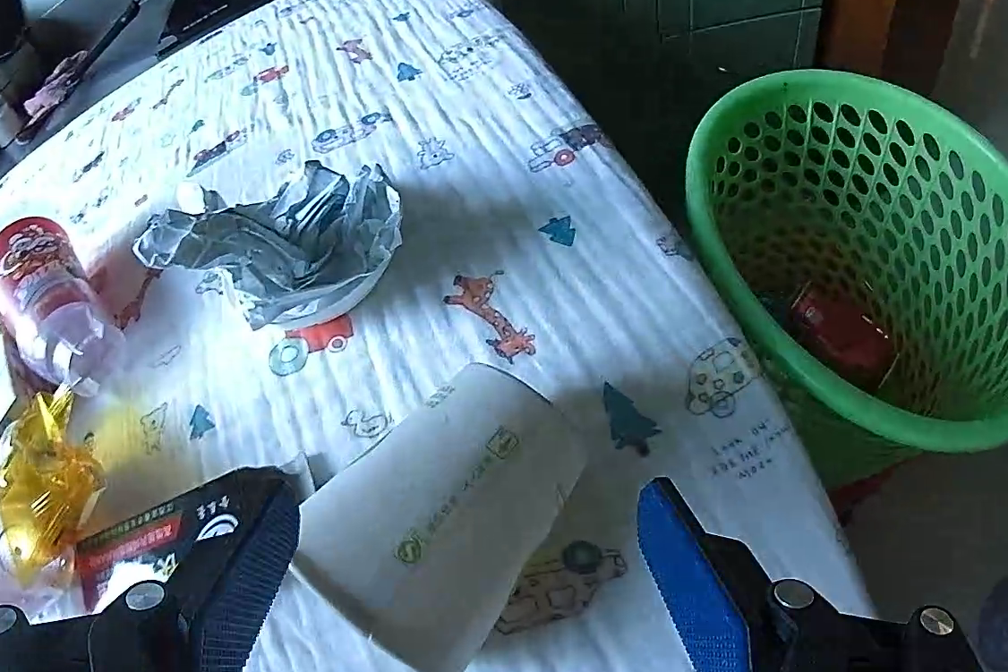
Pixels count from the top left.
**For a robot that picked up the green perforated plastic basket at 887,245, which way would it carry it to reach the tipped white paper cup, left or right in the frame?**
left

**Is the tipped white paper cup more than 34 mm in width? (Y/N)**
Y

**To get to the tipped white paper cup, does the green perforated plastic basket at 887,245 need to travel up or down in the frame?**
down

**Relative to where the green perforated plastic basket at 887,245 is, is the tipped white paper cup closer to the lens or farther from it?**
closer

